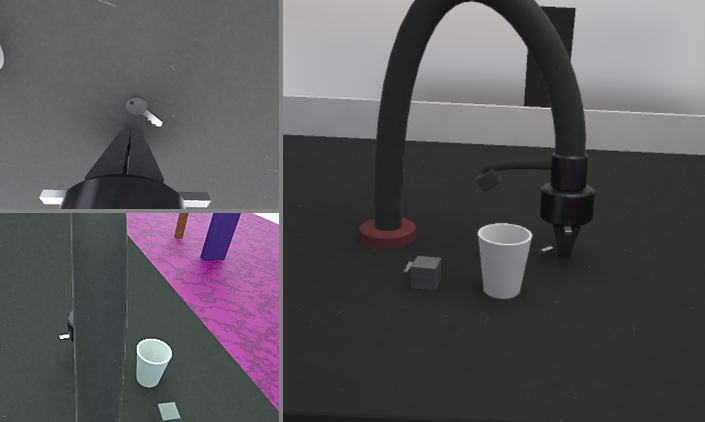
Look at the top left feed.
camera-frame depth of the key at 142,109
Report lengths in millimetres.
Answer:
128 millimetres
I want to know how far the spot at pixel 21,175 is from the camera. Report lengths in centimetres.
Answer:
22.3 centimetres
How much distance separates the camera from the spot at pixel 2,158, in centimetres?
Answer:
19.6 centimetres
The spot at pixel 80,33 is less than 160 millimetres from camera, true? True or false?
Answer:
true
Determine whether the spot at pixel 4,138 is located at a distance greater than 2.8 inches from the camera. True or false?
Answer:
true
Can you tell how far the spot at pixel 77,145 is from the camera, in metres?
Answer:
0.169 metres
